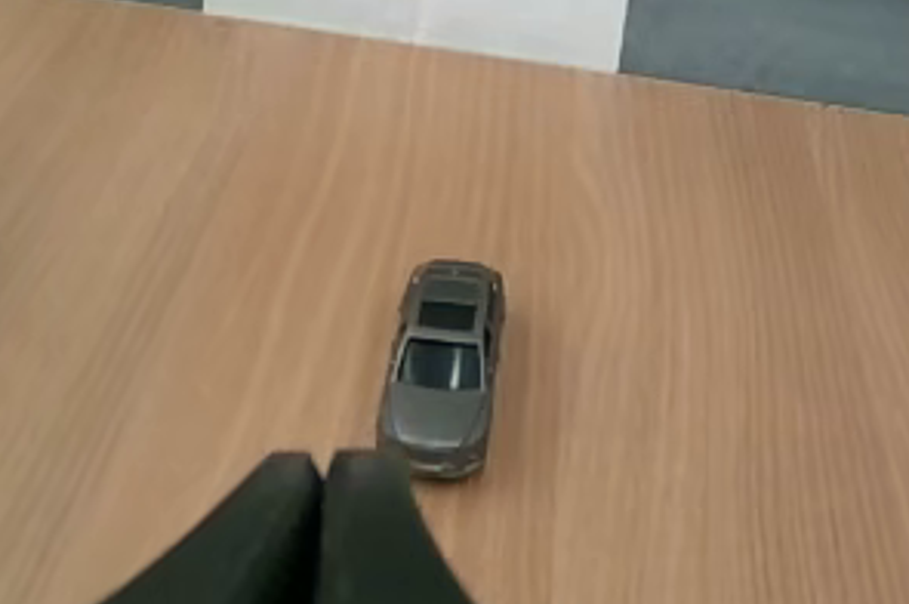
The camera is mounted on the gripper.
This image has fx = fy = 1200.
Input: Quick one: is the car near (436, 417) under 12 mm wide? Reply YES or NO.
Output: NO
